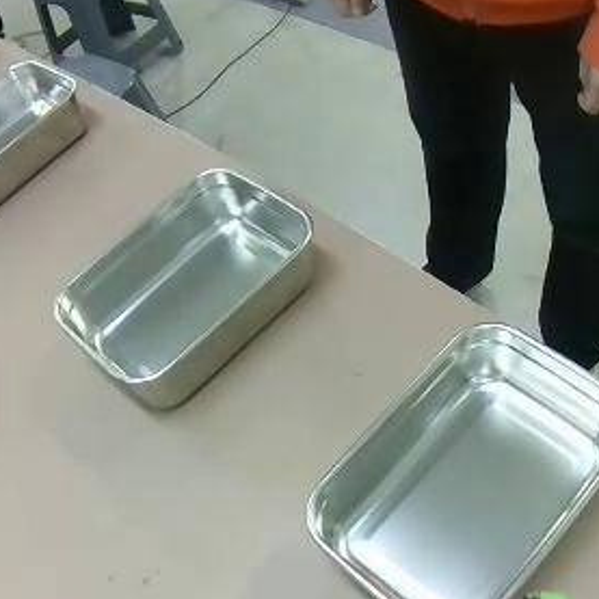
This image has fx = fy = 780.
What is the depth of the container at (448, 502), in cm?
48.2
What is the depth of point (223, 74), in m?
2.224
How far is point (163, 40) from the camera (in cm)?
233.2
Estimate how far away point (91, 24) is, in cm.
212.8
